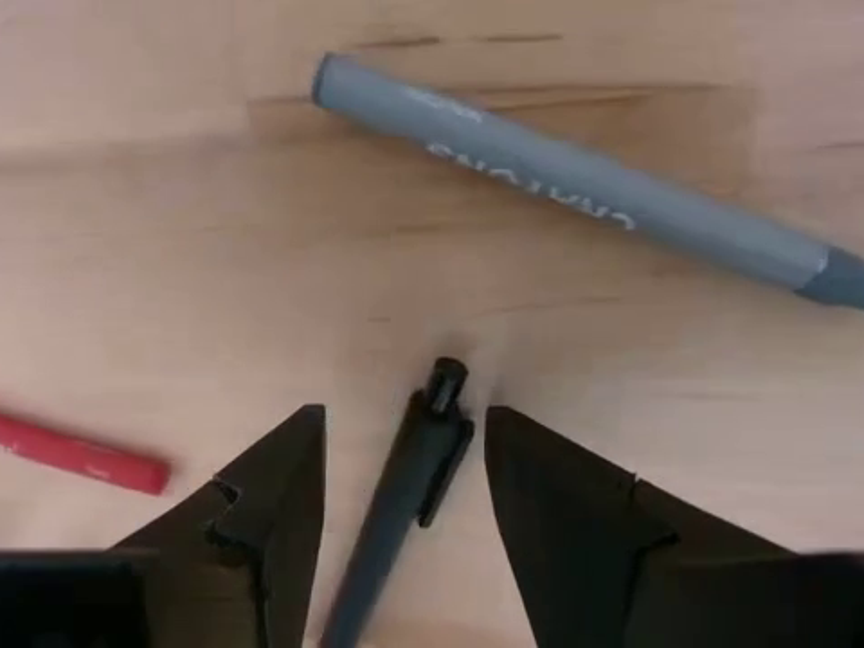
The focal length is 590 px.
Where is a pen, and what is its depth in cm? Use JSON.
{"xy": [398, 513], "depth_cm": 12.1}
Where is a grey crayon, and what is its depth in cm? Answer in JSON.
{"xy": [605, 171], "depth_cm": 7.9}
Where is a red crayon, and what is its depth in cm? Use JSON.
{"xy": [22, 438], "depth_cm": 14.5}
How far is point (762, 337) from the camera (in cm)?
9.0
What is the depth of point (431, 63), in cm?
8.2
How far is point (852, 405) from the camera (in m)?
0.092
